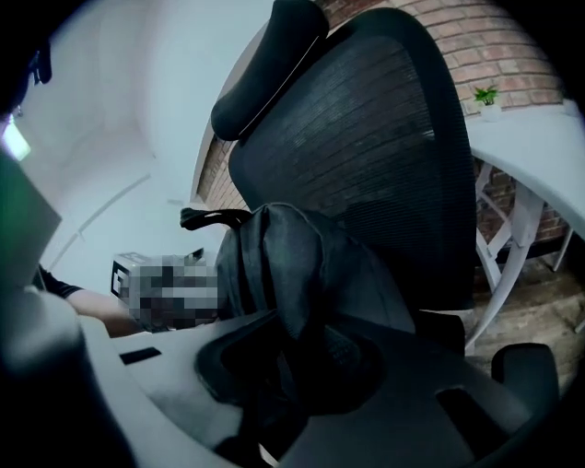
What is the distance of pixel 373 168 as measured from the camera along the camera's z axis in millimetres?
168

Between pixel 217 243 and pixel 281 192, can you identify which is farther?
pixel 217 243

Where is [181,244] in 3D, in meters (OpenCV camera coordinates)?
(-1.339, 0.124, 1.430)

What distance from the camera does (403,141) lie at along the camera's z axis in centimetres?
12.5

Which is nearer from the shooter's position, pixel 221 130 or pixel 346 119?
pixel 346 119

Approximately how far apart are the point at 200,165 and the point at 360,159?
1.317 meters

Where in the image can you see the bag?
(293, 258)

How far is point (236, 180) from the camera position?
1.285ft

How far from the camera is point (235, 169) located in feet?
1.233

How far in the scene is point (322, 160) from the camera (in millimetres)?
216

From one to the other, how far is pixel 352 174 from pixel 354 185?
0.68 inches

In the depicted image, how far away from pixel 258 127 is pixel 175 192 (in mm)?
1899

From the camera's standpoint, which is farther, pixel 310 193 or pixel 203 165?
pixel 203 165

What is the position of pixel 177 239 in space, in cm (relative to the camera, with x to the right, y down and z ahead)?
(-139.2, 5.6, 140.7)

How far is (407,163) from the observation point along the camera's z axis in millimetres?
133

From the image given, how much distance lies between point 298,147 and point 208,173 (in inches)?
52.11

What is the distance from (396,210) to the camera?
0.162 metres

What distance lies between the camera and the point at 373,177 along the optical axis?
173 mm
